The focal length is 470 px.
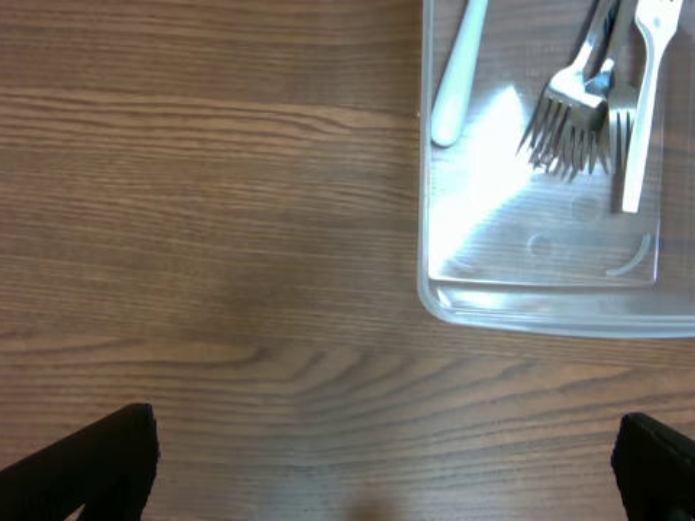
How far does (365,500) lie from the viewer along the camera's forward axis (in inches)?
12.44

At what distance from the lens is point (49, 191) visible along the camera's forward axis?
12.73 inches

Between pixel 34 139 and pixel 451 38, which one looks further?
pixel 34 139

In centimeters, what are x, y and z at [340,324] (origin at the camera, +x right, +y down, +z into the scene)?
(-0.4, 4.3, 31.4)

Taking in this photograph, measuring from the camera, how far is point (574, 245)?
0.303 metres

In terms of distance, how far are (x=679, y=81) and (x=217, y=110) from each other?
309 millimetres

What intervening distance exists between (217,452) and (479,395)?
0.179m

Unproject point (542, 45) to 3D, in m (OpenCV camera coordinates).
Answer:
(0.129, -0.143, 0.301)

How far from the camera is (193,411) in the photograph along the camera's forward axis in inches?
12.65

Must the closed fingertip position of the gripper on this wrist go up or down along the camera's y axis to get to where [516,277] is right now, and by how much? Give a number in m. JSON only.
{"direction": "up", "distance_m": 0.023}

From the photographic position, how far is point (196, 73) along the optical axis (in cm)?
31.6

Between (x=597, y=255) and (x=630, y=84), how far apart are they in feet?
0.377

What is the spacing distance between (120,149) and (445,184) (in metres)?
0.214

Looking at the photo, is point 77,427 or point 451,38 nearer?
point 451,38

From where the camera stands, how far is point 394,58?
0.308 meters

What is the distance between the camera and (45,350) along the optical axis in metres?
0.326

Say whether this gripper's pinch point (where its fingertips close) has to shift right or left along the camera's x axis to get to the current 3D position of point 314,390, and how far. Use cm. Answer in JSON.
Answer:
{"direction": "left", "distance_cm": 2.9}

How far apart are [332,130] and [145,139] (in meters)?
0.122

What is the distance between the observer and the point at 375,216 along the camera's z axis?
1.020 feet

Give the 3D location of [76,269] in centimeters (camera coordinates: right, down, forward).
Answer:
(-17.7, 0.6, 32.4)

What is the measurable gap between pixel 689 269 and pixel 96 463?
35.2cm

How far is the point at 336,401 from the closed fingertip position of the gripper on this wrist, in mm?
229

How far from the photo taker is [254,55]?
0.313 m

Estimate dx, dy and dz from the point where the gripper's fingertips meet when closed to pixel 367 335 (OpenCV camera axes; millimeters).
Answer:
(6, 15, 218)
